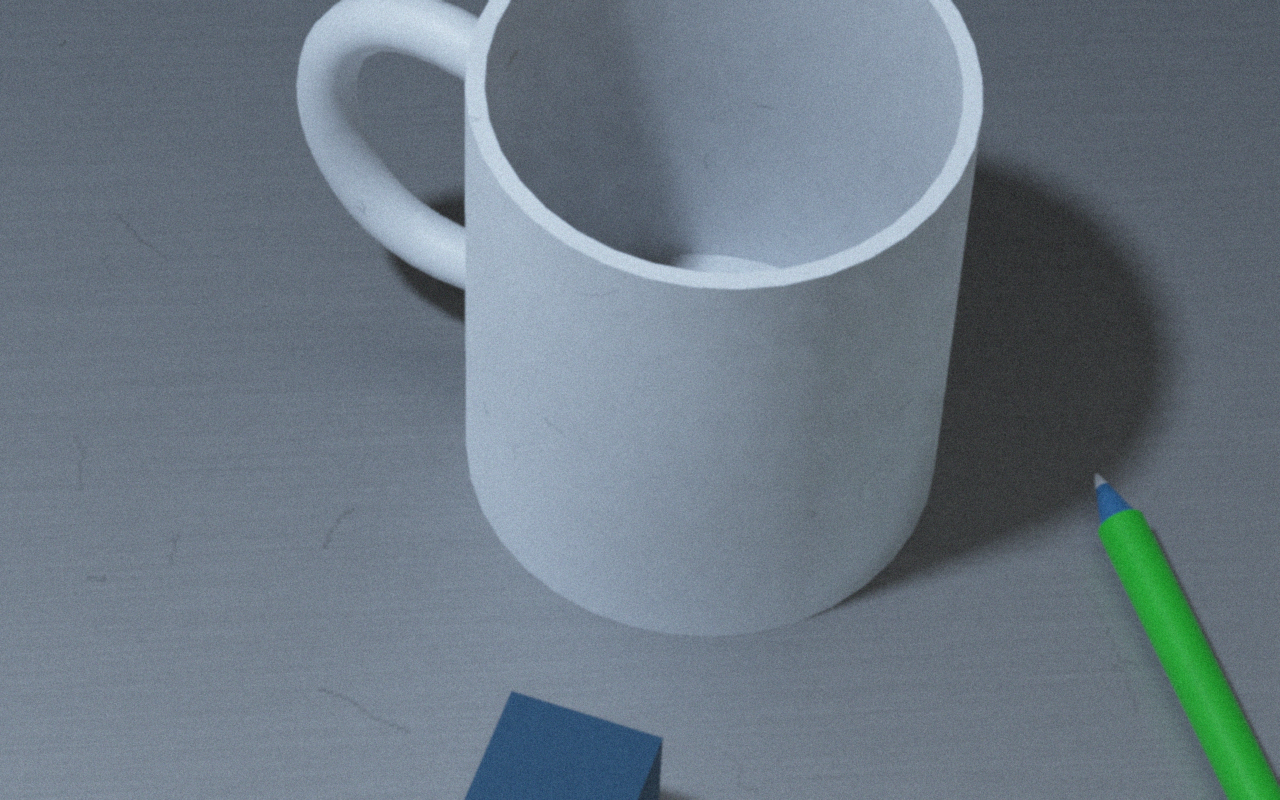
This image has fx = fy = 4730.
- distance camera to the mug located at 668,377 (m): 0.728
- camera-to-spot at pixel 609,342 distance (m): 0.726
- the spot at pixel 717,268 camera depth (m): 0.826
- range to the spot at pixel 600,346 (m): 0.728
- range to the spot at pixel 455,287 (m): 0.827
